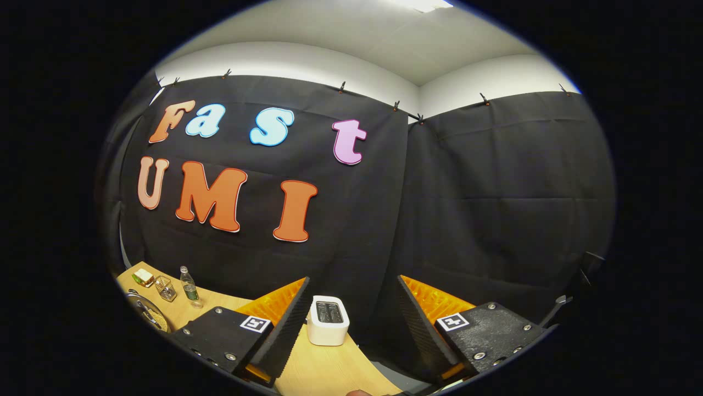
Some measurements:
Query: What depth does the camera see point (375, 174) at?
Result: 794 millimetres
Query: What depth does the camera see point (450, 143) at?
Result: 666 millimetres
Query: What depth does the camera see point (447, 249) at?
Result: 609 millimetres
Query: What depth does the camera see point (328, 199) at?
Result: 711 millimetres
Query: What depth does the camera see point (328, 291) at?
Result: 755 millimetres
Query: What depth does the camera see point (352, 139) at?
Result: 718 millimetres
